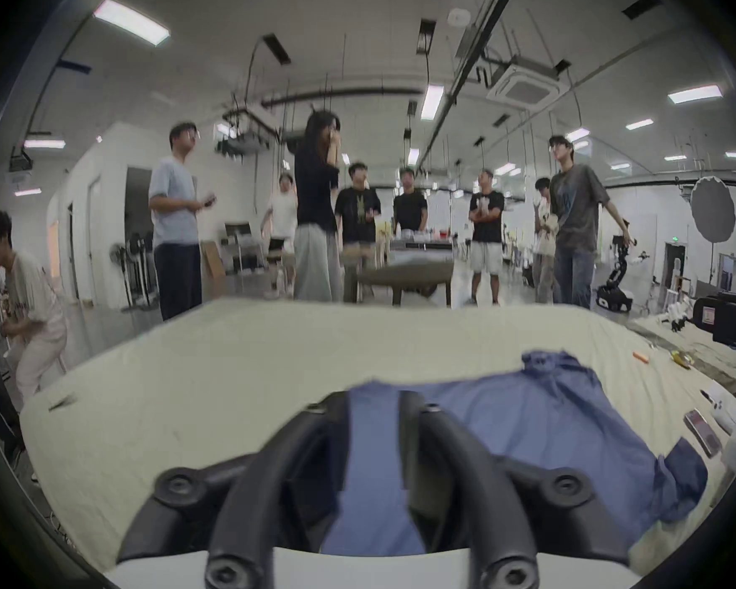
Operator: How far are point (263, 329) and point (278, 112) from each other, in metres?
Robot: 7.07 metres
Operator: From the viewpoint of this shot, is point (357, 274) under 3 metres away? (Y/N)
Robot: Y
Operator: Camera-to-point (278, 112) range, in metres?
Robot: 5.03 metres
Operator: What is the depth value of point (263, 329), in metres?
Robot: 0.76 metres
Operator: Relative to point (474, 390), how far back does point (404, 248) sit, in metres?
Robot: 1.62 metres
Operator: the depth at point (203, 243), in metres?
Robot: 4.51 metres
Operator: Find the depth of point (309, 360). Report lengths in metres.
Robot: 0.58 metres
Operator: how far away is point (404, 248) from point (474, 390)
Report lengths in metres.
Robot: 1.73 metres
